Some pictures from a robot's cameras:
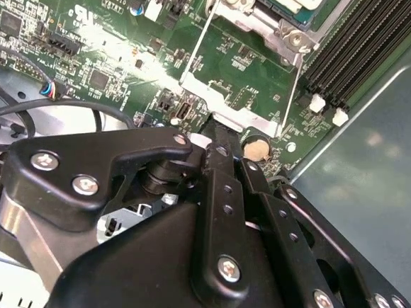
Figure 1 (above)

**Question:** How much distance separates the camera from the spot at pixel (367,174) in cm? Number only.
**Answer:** 20

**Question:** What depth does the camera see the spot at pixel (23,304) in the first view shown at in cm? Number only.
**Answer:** 19

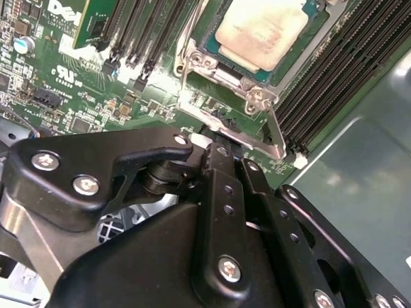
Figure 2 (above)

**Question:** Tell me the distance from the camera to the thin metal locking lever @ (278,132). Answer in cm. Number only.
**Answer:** 19

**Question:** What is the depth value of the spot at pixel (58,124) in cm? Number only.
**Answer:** 20

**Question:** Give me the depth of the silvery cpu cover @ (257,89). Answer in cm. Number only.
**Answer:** 18

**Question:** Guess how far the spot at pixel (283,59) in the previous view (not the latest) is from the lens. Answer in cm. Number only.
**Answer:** 18

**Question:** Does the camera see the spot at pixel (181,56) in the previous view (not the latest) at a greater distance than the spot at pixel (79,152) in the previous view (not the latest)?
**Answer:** Yes.

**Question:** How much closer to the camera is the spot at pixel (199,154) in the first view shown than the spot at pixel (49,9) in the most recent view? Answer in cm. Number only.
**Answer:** 3

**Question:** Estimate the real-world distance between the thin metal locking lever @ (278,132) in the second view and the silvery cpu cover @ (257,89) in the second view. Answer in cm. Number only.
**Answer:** 3

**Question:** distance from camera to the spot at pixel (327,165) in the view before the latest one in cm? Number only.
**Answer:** 20

